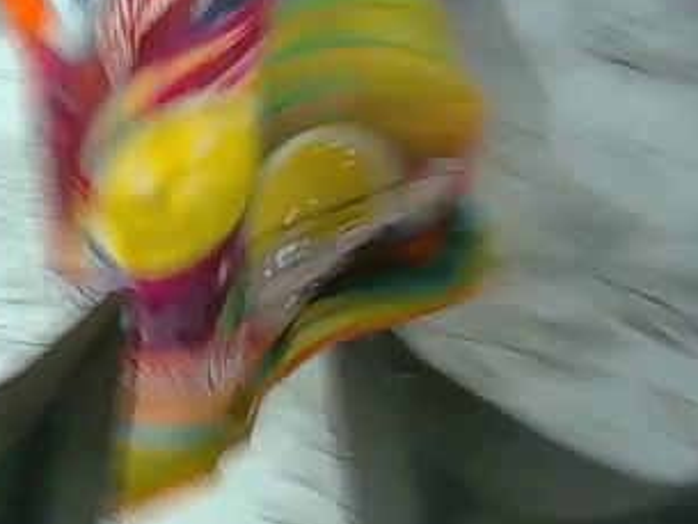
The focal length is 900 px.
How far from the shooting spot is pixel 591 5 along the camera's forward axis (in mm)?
182

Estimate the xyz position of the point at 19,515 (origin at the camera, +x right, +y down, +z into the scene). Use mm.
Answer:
(-26, 20, 70)

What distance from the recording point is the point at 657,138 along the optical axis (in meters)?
0.179

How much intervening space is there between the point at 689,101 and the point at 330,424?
0.346 ft

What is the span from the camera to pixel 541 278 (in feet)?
0.628

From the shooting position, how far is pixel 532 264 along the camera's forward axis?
0.629 feet

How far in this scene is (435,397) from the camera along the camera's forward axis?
0.330 ft

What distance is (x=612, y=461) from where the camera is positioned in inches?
7.39

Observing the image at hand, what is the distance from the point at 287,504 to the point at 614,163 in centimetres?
11.2

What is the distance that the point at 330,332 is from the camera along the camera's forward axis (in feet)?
0.472

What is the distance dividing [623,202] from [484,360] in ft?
0.144

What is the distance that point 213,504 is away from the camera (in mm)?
234

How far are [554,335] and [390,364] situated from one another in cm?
8.8

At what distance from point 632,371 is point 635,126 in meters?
0.048

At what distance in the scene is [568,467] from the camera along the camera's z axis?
8.2cm

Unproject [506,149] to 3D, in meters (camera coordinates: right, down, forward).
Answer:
(0.033, -0.024, 0.192)

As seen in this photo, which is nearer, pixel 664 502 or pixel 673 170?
pixel 664 502

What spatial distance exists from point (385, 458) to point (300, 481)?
0.436 ft

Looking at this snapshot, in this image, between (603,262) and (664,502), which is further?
(603,262)

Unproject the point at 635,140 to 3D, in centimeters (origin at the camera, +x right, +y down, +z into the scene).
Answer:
(5.5, -2.4, 18.1)
